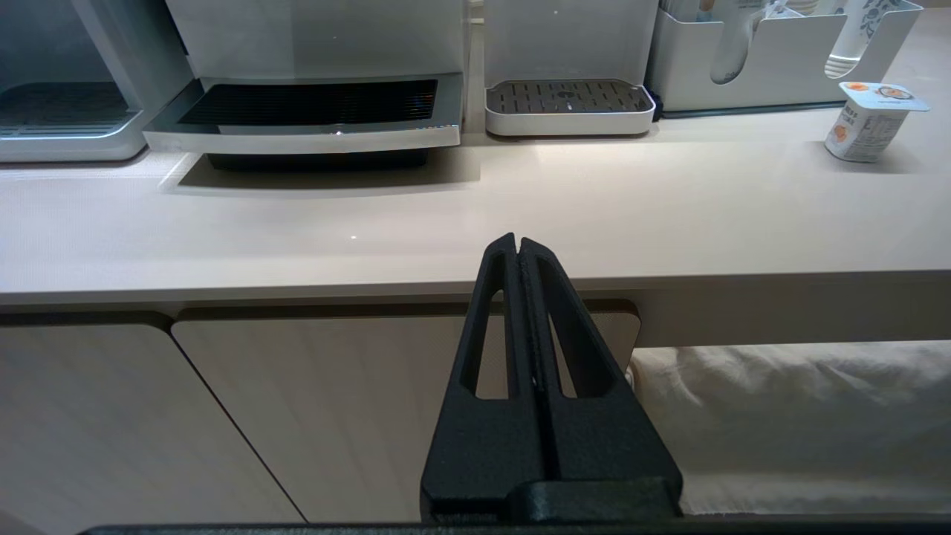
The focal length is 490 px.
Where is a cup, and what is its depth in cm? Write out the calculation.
Location: (869, 122)
Opposite edges: (866, 163), (887, 84)
Span in the image = √((887 - 866)² + (163 - 84)²) = 82 px
Physical span ≈ 7.8 cm
Depth = focal length · physical span / span in the image = 490 · 7.8 / 82 = 46.6 cm
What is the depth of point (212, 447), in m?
0.549
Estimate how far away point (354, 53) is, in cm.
51.1
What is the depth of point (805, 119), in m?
0.570
